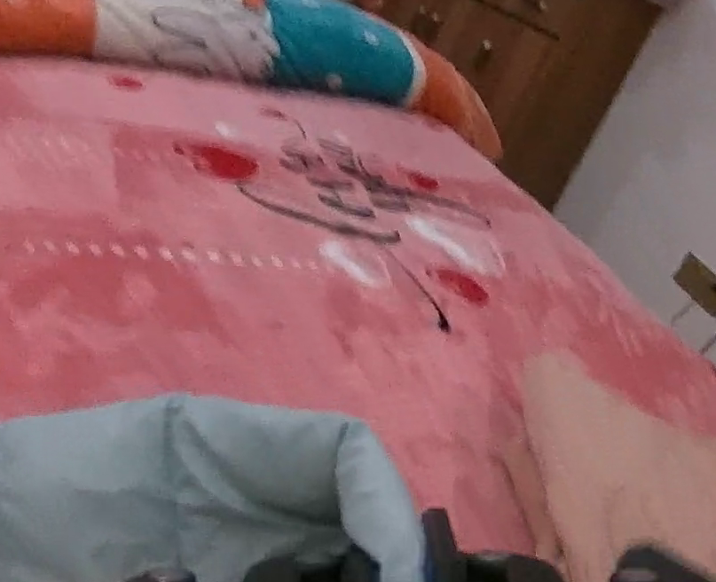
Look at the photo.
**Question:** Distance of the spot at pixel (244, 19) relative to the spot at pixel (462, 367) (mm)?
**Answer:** Roughly 619 mm.

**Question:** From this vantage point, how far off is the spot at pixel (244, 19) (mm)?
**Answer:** Roughly 849 mm.

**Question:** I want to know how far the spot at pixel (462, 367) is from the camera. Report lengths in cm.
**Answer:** Roughly 47 cm.

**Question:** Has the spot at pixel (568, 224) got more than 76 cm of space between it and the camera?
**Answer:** Yep.

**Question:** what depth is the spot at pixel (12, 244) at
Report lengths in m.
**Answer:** Roughly 0.40 m.

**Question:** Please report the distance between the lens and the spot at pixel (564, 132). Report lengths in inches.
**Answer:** Roughly 64 in.

